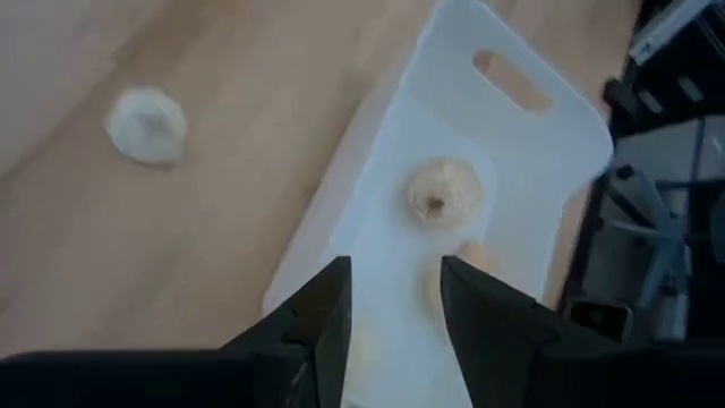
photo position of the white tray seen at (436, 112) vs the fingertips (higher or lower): higher
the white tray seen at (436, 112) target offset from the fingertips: 39 mm right, 30 mm up, 166 mm forward
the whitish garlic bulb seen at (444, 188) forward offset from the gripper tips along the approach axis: 103 mm
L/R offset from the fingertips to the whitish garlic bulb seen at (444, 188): 35 mm right
